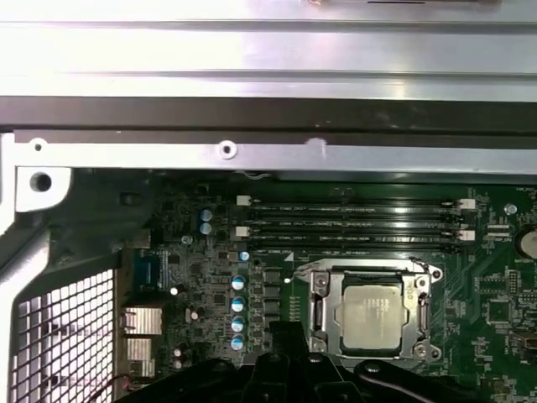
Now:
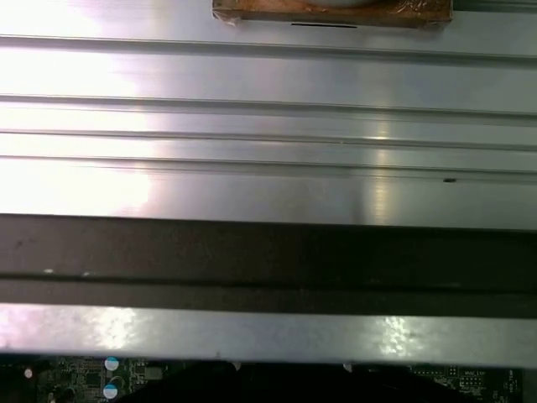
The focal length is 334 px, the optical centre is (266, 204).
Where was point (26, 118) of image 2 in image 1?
[141, 91]
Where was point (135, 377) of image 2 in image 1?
[252, 299]
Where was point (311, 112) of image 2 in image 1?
[384, 79]
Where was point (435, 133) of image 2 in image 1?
[492, 95]
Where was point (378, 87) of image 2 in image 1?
[443, 56]
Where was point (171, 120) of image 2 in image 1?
[264, 89]
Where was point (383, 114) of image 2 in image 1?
[446, 80]
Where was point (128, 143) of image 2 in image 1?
hidden
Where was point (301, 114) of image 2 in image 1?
[376, 81]
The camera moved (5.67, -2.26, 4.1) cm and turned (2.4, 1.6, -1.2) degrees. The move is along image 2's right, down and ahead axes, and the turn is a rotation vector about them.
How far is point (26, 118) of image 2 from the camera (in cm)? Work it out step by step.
Same point in image 1: (141, 91)
Lens distortion: small
With the camera's turn undone = (141, 91) rotated by (-2.4, -1.6, 1.2) degrees = (134, 103)
Disparity in x = 134 − 26 = 108 px
Pixels from centre = 134 − 266 = -132 px
Depth = (focal length × move right − pixels from centre × move ahead) ÷ disparity = (334 × 5.67 − (-132) × 4.1) ÷ 108 = (1893.78 − (-541.2)) ÷ 108 = 2434.98 ÷ 108 = 22.5 cm
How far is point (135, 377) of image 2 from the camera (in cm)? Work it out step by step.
Same point in image 1: (252, 299)
Lens distortion: small
With the camera's turn undone = (252, 299) rotated by (-2.4, -1.6, 1.2) degrees = (240, 314)
Disparity in x = 240 − 135 = 105 px
Pixels from centre = 240 − 266 = -26 px
Depth = (focal length × move right − pixels from centre × move ahead) ÷ disparity = (334 × 5.67 − (-26) × 4.1) ÷ 105 = (1893.78 − (-106.6)) ÷ 105 = 2000.38 ÷ 105 = 19.1 cm
